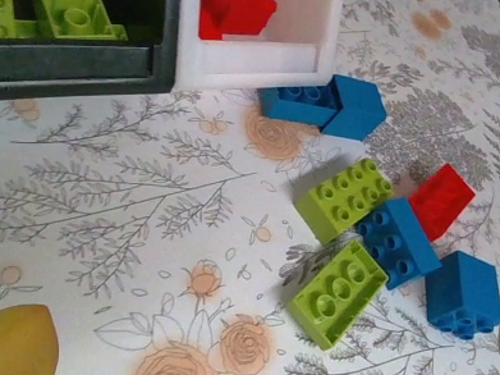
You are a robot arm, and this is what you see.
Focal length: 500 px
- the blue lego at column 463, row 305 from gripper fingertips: 9.2 inches
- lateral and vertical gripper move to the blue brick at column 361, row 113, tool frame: 2.5 inches right, 2.4 inches down
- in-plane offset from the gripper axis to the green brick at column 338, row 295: 1.5 inches right, 5.0 inches down
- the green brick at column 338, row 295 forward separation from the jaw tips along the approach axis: 5.8 inches
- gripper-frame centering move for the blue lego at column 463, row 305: 4.4 inches right, 5.5 inches down
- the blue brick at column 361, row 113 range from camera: 13.7 inches
